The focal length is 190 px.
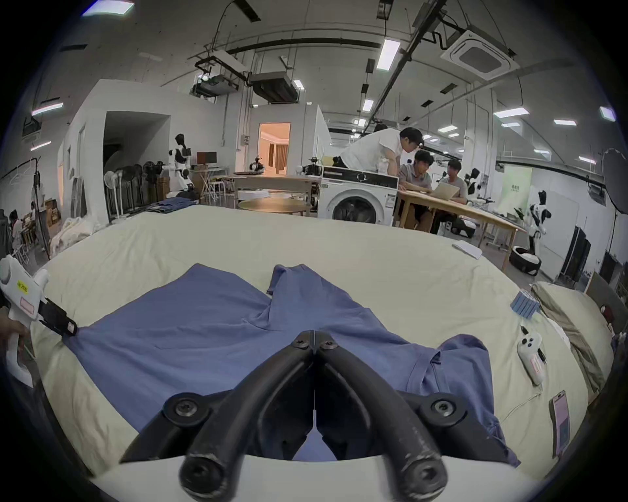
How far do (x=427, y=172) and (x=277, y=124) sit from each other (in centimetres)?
533.4

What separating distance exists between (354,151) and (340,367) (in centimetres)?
194.9

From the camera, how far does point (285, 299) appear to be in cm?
32.5

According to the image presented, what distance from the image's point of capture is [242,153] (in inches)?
208.95

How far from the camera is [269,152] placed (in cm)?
585.7

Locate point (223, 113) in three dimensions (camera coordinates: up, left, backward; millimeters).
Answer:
(4448, 2906, -4457)

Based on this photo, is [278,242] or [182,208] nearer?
[278,242]

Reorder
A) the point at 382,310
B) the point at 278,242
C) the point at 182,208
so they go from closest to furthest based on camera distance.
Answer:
the point at 382,310, the point at 278,242, the point at 182,208

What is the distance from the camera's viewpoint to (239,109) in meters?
4.391

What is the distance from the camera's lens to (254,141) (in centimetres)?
540.6

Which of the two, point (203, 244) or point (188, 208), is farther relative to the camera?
point (188, 208)

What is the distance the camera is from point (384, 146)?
146.7 centimetres

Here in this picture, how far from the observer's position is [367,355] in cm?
23.1

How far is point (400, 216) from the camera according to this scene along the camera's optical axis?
1.381 m

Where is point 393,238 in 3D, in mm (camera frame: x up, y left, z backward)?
(56, -339, -746)

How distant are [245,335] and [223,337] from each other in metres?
0.033

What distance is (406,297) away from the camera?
1.224 ft

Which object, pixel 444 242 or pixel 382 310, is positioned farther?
pixel 444 242

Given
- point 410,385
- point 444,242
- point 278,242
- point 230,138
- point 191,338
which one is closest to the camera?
point 410,385

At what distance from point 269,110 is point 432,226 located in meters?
6.023

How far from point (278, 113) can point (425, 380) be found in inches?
268.83

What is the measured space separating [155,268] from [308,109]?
642.0 cm

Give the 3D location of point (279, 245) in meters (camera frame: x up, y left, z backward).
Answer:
(0.018, 0.106, -0.570)
